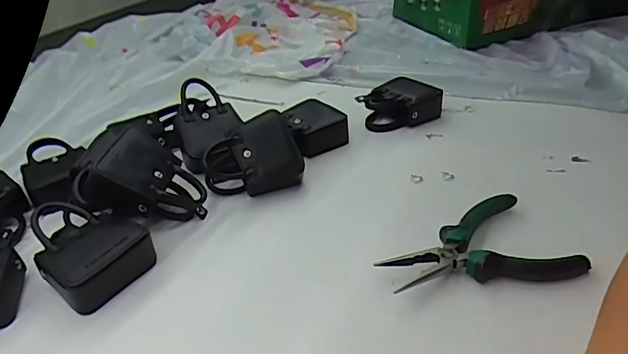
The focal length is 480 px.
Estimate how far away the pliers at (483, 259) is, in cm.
38.4
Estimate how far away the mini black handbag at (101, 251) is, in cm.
40.1
